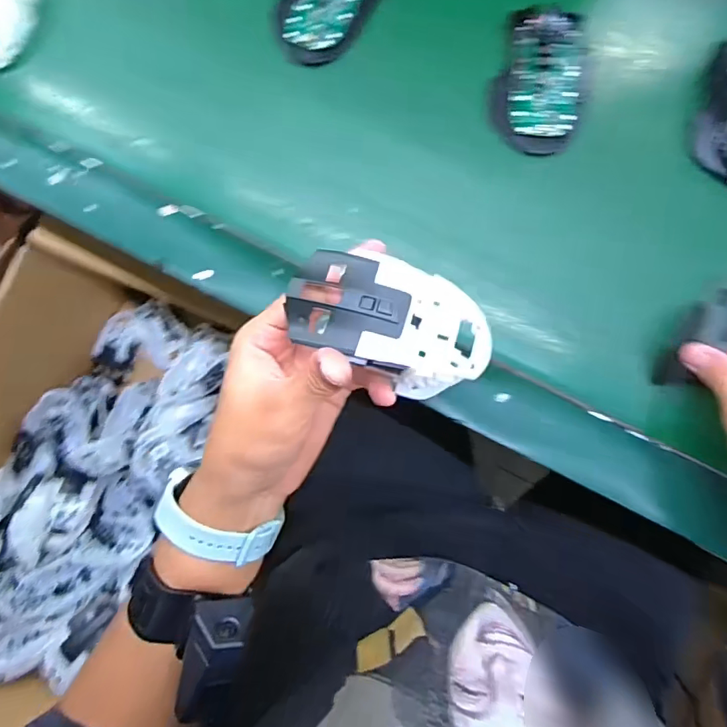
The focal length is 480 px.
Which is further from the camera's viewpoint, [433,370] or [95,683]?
[95,683]

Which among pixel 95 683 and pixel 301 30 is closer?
pixel 95 683

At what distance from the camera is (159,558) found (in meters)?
0.299

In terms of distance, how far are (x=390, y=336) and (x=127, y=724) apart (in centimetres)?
29.4

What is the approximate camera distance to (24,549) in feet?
2.052

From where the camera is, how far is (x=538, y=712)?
0.955ft

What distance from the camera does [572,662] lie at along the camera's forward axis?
346 mm

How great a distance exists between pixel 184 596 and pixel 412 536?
230mm

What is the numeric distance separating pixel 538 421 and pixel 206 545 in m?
0.235

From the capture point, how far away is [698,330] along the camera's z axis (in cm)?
32.8

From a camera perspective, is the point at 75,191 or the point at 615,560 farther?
the point at 615,560

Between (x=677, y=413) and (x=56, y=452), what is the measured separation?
0.733 meters

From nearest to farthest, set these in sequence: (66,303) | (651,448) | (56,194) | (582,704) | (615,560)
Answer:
(582,704)
(651,448)
(56,194)
(615,560)
(66,303)

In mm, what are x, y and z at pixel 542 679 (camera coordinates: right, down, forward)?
(114, 198, 314)

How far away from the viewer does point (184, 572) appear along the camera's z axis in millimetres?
291

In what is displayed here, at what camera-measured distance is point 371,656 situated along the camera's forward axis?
0.355 m

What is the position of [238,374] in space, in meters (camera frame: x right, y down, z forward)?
(-0.068, 0.005, 0.267)

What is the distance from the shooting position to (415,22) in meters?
0.377

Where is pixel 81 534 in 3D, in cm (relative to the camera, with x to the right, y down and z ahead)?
(-36.1, 21.7, 65.7)

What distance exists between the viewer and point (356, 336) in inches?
9.40

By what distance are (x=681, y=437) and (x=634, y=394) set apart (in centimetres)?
4.3

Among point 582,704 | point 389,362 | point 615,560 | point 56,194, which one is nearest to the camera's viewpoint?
point 389,362

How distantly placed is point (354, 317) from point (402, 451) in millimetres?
273
